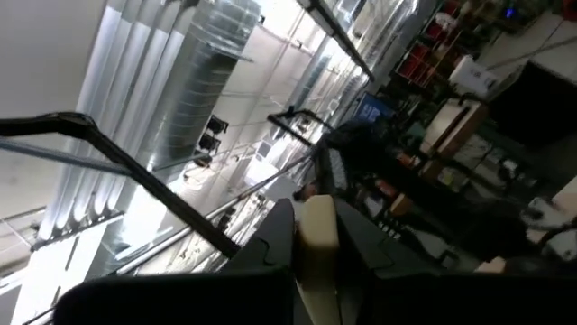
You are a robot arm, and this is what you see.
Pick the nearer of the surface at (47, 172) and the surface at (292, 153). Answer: the surface at (47, 172)
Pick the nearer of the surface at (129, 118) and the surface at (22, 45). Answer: the surface at (22, 45)
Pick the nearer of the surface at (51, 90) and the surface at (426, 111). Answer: the surface at (51, 90)
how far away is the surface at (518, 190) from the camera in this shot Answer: 6.7 feet
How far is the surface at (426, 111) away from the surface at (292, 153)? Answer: 8.1 feet
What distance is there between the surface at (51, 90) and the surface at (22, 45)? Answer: 1.1 feet
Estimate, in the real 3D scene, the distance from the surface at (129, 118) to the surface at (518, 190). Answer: 9.6 feet
